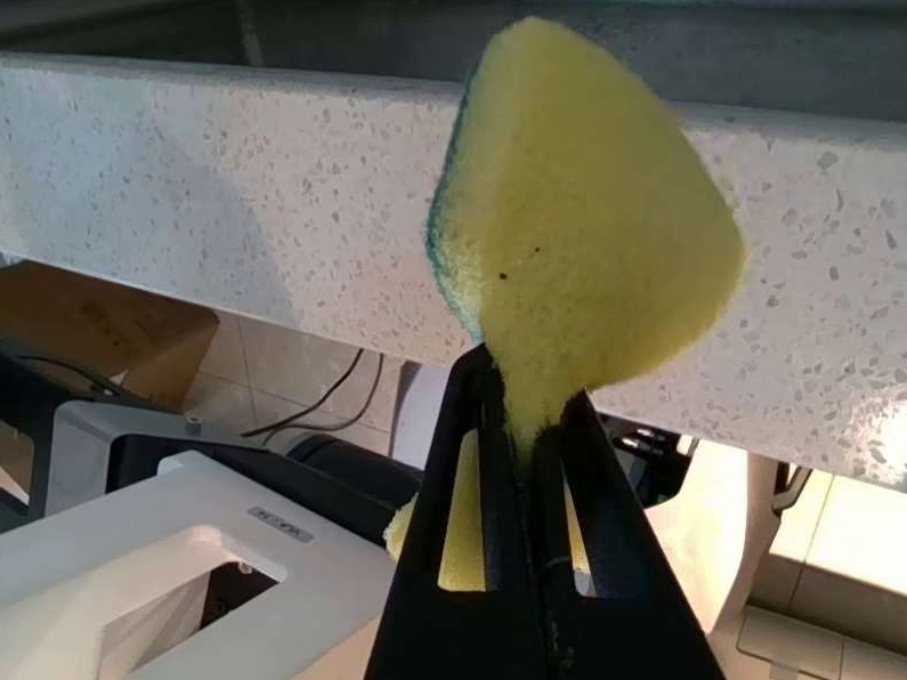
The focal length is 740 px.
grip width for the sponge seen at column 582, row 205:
5.4 centimetres
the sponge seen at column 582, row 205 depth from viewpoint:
12.7 centimetres
